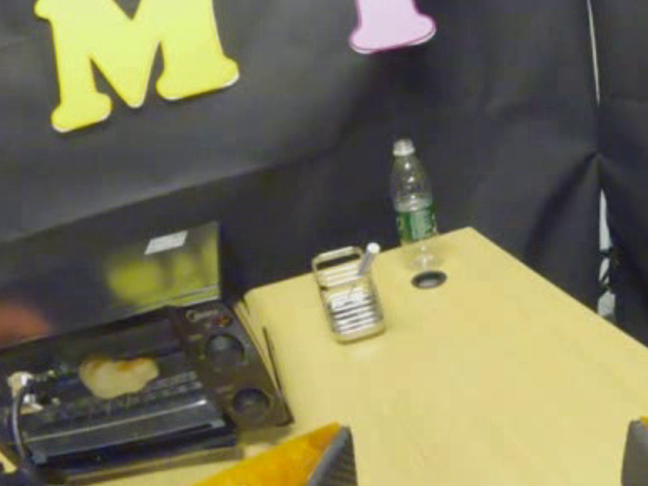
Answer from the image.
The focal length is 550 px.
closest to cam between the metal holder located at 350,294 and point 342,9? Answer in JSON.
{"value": "metal holder located at 350,294"}
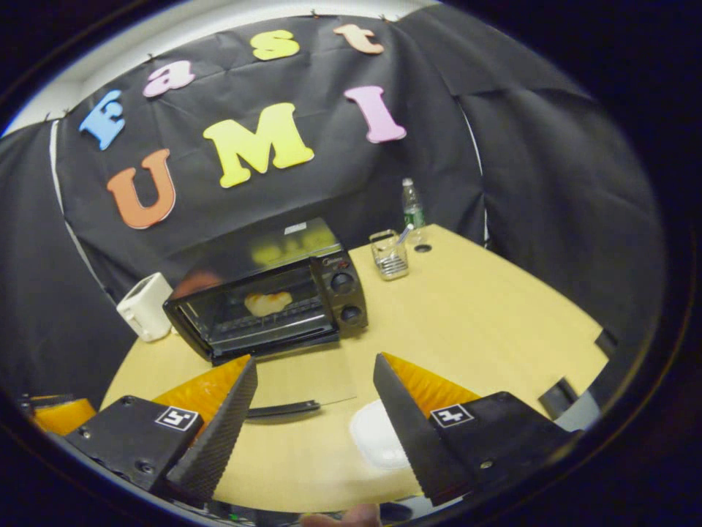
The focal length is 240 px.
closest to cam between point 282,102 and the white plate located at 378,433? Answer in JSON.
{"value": "white plate located at 378,433"}
